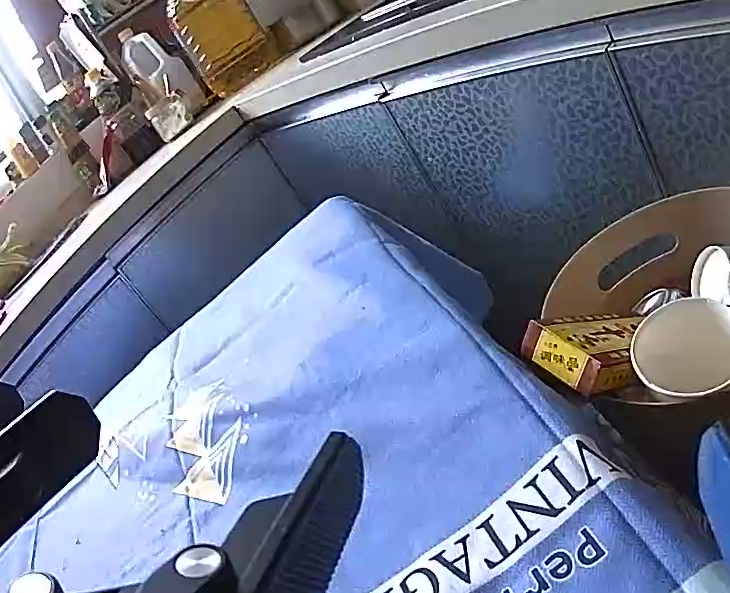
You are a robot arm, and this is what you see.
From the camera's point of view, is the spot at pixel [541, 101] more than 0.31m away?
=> yep
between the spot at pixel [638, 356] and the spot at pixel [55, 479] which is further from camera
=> Comparing the spot at pixel [55, 479] and the spot at pixel [638, 356], the more distant object is the spot at pixel [638, 356].
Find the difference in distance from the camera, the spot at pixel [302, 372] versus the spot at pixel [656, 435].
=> The additional distance from the camera to the spot at pixel [302, 372], beyond the spot at pixel [656, 435], is 0.134m.
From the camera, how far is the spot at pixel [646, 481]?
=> From where the picture was taken, the spot at pixel [646, 481] is about 0.274m away.
